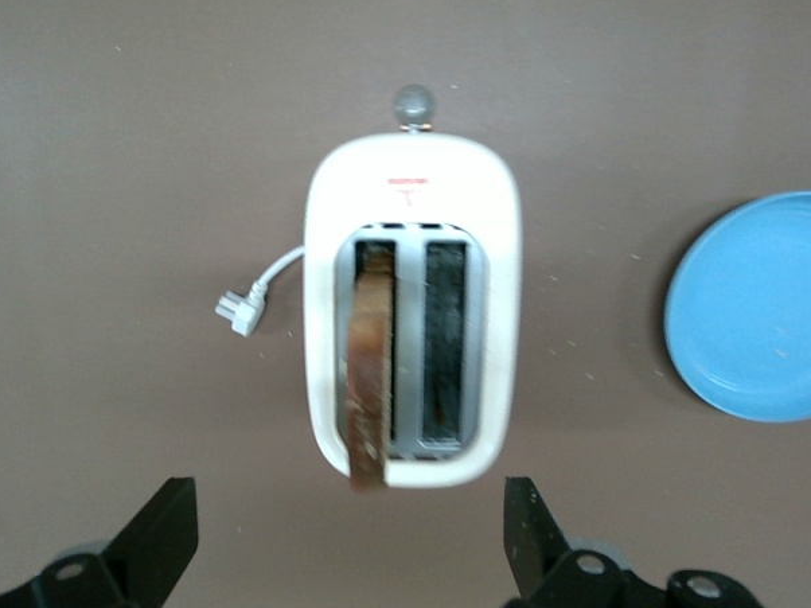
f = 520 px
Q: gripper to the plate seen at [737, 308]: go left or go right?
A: Right, I think.
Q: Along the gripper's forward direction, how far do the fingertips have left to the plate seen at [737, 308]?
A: 29.0 centimetres from the fingertips.
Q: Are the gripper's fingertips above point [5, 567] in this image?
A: Yes.
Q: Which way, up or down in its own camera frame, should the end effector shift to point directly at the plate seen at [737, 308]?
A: Move up in the image.
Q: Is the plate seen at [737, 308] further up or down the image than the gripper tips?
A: The plate seen at [737, 308] is further up in the image.
